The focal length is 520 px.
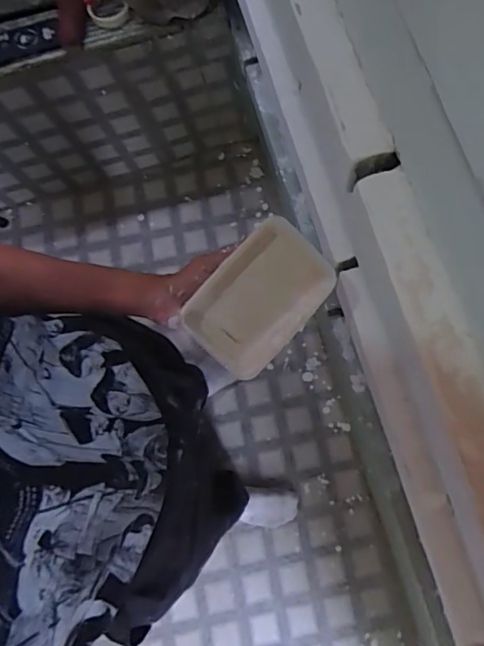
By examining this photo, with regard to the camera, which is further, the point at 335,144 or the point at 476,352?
the point at 335,144

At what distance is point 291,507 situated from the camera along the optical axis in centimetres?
146.9

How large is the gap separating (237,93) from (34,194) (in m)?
0.678

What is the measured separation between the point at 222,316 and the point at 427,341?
0.266m

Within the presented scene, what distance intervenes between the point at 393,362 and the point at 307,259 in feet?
0.651

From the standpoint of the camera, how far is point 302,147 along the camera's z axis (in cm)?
81.4

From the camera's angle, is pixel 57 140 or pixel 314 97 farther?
pixel 57 140

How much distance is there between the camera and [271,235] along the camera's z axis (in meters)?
0.623

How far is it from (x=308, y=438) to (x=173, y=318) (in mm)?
995

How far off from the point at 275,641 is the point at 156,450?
120.3 cm

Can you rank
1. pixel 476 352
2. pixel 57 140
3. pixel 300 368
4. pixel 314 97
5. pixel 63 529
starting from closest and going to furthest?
pixel 63 529
pixel 476 352
pixel 314 97
pixel 57 140
pixel 300 368

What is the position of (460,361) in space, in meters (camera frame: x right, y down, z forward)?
(0.184, 0.032, 0.420)

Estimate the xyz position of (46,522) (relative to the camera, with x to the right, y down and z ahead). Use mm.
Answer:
(-118, 121, 342)

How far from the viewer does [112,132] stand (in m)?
1.432

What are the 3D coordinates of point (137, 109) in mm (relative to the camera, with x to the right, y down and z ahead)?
(-273, -567, 1378)

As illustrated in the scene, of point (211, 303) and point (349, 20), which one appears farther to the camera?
point (211, 303)

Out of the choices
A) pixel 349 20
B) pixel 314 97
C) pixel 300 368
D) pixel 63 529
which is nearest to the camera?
pixel 63 529

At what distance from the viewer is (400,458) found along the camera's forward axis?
699mm

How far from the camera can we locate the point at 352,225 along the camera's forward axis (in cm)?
75.8

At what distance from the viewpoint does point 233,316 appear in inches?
24.59

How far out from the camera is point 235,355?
2.010 ft

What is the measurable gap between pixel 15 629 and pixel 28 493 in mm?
71

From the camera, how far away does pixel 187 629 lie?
144.2 centimetres
